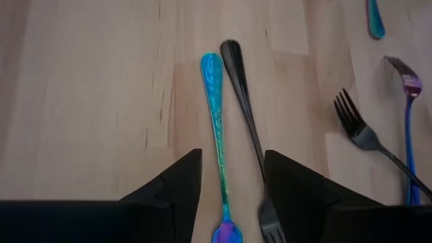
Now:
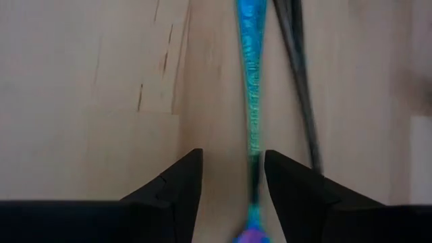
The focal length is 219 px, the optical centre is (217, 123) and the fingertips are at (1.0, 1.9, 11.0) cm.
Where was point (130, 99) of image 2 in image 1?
[140, 141]
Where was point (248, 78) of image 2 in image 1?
[215, 123]
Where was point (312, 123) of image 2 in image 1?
[260, 149]
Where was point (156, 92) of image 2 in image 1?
[156, 133]
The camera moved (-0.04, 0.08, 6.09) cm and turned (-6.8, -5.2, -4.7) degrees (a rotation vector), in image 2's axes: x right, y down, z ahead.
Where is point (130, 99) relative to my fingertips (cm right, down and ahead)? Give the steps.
Same point in image 1: (140, 141)
Lens distortion: small
With the camera's turn undone = (140, 141) rotated by (6.8, 5.2, 4.7) degrees = (162, 109)
Parallax in x = 162 - 130 = 32 px
Pixels from centre = 162 - 217 = -55 px
Depth = (focal length * move right - pixels from centre * move ahead) / parallax = (219 * (-0.04) - (-55) * 6.09) / 32 = (-8.76 - (-334.95)) / 32 = 326.19 / 32 = 10.2 cm
Right of the camera = (x - centre x) * depth / focal length = (130 - 217) * 10.2 / 219 = -4.1 cm
Down from the camera = (y - centre y) * depth / focal length = (99 - 123) * 10.2 / 219 = -1.1 cm
Offset = (right, down, depth) - fingertips = (-4.1, -1.1, 10.2) - (1.0, 1.9, 11.0) = (-5.1, -3.0, -0.8) cm
If I closed now, would that point be between the fingertips? no
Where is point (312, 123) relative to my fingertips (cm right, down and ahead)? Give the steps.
Same point in image 1: (260, 149)
Lens distortion: small
With the camera's turn undone = (260, 149) rotated by (6.8, 5.2, 4.7) degrees = (279, 127)
Parallax in x = 279 - 312 = -33 px
Pixels from centre = 279 - 217 = 62 px
Depth = (focal length * move right - pixels from centre * move ahead) / parallax = (219 * (-0.04) - 62 * 6.09) / (-33) = (-8.76 - 377.58) / (-33) = -386.34 / (-33) = 11.7 cm
Right of the camera = (x - centre x) * depth / focal length = (312 - 217) * 11.7 / 219 = 5.1 cm
Down from the camera = (y - centre y) * depth / focal length = (123 - 123) * 11.7 / 219 = 0.0 cm
Offset = (right, down, depth) - fingertips = (5.1, 0.0, 11.7) - (1.0, 1.9, 11.0) = (4.1, -1.9, 0.7) cm
If I closed now, would that point be between the fingertips? maybe
